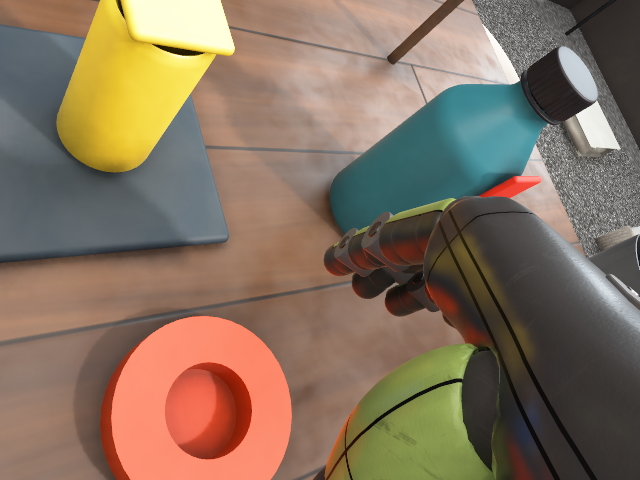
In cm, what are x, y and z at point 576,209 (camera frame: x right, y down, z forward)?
(116.4, -13.8, 239.3)

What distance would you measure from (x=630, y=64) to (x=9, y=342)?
377.3 centimetres

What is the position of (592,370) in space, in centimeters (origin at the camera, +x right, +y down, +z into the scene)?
(4.0, 1.9, 7.7)

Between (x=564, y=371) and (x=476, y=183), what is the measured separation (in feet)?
0.741

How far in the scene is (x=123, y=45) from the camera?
0.201 meters

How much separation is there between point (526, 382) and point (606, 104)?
361.8 centimetres

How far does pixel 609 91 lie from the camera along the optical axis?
3.296 meters

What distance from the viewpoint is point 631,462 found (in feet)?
0.218

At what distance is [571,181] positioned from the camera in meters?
2.475

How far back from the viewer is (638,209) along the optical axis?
2.830 meters

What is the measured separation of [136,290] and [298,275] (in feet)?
0.335

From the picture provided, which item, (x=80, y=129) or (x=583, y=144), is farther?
(x=583, y=144)

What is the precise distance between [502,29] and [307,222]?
272.7 cm

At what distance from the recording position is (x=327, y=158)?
0.388 m

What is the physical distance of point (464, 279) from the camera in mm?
114

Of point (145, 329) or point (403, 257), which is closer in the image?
point (403, 257)

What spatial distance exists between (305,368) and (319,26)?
28.9 centimetres

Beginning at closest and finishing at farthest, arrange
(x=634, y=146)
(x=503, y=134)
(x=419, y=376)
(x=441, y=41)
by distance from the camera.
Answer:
(x=419, y=376)
(x=503, y=134)
(x=441, y=41)
(x=634, y=146)

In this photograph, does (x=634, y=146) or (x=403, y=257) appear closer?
(x=403, y=257)

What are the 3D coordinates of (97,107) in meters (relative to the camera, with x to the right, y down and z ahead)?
(-0.097, -0.058, 0.231)

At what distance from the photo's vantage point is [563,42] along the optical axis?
3145mm

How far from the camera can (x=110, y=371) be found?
246mm

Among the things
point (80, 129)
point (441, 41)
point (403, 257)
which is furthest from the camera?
point (441, 41)
